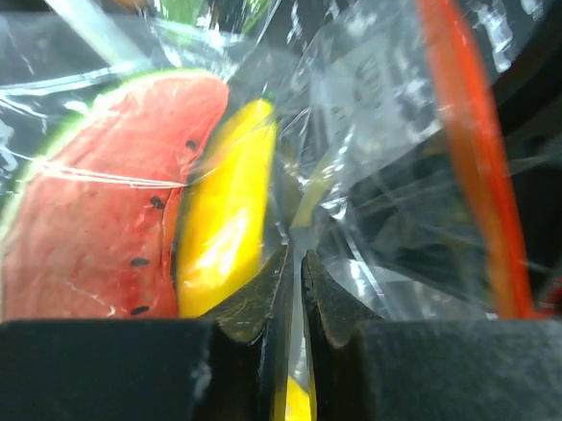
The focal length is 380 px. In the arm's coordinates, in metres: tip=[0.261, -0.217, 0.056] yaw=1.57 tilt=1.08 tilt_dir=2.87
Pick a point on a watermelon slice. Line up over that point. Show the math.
Watermelon slice: at (88, 221)
Spot straight below the gripper: (261, 257)
Gap right in the picture ≈ -0.074 m
Gap up in the picture ≈ 0.011 m
Picture right, in the arm's axes = (cos(yaw), sin(yaw)) = (cos(1.57), sin(1.57)) = (0.001, 1.000)
Picture up, in the arm's axes = (-sin(yaw), cos(yaw)) = (-1.000, 0.001)
Move = gap right × picture right + gap up × picture up = -0.074 × (0.001, 1.000) + 0.011 × (-1.000, 0.001) = (-0.011, -0.074) m
Goal = tip + move = (0.261, -0.217) + (-0.011, -0.074) = (0.250, -0.291) m
Distance to move = √((-0.011)² + (-0.074)²) = 0.075 m
Lined up already (within 0.02 m)? 0.075 ≥ 0.02, so no
